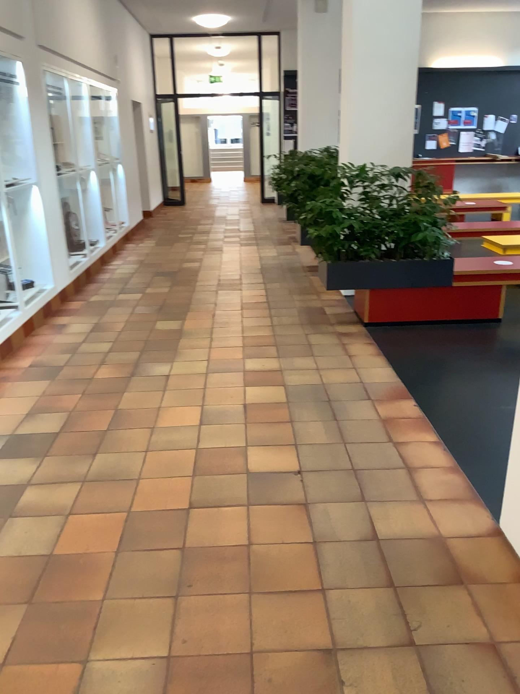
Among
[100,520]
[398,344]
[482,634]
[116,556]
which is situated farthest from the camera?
[398,344]

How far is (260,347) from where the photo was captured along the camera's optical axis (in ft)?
13.9

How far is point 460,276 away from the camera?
15.5 feet

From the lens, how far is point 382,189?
458cm

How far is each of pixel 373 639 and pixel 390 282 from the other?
3.19 metres

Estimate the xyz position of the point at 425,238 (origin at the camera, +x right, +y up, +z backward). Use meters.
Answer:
(1.27, 0.77, -4.38)

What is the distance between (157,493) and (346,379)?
157cm

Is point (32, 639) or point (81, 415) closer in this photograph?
point (32, 639)

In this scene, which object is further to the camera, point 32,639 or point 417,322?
point 417,322

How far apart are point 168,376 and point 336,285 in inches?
62.9

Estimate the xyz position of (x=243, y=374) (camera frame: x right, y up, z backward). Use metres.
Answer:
(-0.10, -0.23, -3.79)

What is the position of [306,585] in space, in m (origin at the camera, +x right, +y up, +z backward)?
(0.17, -0.86, -2.01)

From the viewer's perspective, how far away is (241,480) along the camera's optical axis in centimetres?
264

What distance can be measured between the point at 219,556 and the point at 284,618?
384 millimetres

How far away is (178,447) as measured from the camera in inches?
115

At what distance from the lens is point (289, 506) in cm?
244

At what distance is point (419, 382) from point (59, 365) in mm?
2453

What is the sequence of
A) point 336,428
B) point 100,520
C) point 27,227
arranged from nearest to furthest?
point 100,520 < point 336,428 < point 27,227

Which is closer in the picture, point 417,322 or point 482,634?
point 482,634

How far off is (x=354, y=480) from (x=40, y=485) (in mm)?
1446

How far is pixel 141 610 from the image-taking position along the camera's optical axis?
1.93 meters

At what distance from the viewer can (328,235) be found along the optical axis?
4637mm

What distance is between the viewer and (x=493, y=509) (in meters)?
2.38
